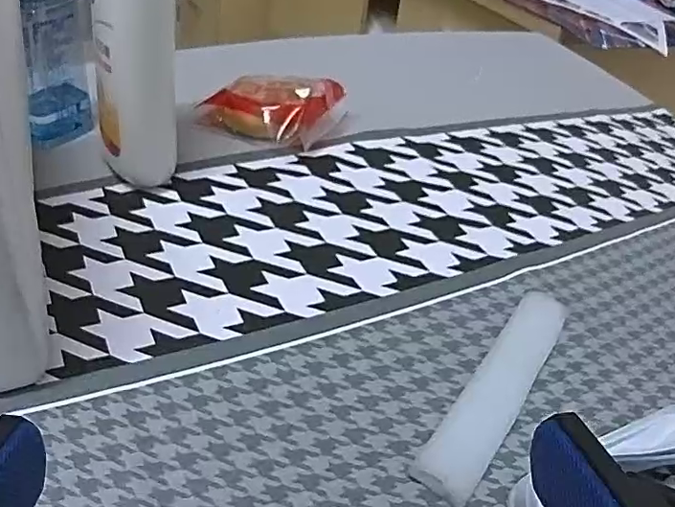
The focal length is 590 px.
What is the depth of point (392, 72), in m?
0.439
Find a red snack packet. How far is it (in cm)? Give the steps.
Location: (268, 108)
Edge pixels: (198, 105), (341, 115)
Size in the image = √((341 - 198)² + (115 - 105)²) = 143 px
Physical size ≈ 8.5 cm
Distance = focal length · physical size / size in the image = 590 · 8.5 / 143 = 35.1 cm
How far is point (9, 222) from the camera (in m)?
0.155
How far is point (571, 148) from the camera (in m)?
0.378
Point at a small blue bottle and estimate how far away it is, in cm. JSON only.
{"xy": [55, 35], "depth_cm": 28.8}
